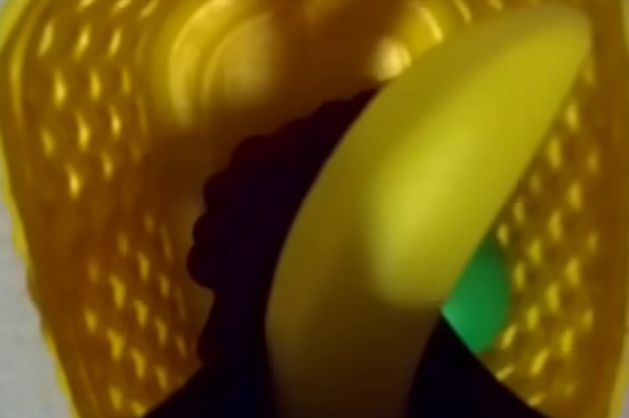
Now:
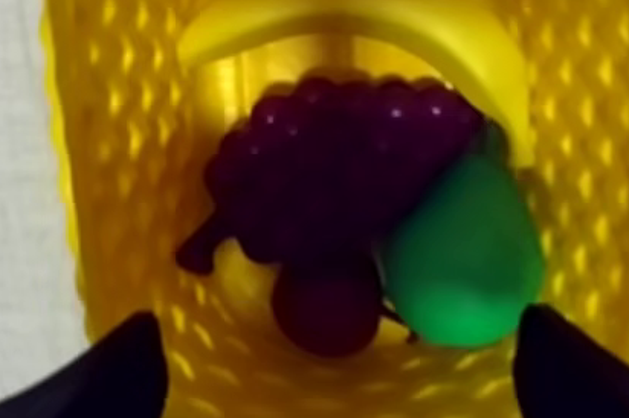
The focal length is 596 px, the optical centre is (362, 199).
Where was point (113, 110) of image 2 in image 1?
[74, 192]
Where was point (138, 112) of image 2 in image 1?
[100, 186]
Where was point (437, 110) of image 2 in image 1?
moved
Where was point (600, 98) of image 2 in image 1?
[567, 139]
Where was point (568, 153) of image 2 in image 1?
[537, 191]
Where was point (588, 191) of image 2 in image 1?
[558, 231]
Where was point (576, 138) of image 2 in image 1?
[544, 177]
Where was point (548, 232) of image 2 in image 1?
[521, 266]
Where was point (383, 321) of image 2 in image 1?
hidden
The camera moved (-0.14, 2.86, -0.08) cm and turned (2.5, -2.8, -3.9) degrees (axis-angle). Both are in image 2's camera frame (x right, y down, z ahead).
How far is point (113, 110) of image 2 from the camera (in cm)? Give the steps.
In image 1: (74, 192)
Lens distortion: too large to triangulate
Depth by eye ≈ 17.2 cm
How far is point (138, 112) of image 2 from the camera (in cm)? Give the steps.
In image 1: (100, 186)
Lens distortion: too large to triangulate
Depth by eye ≈ 18.9 cm
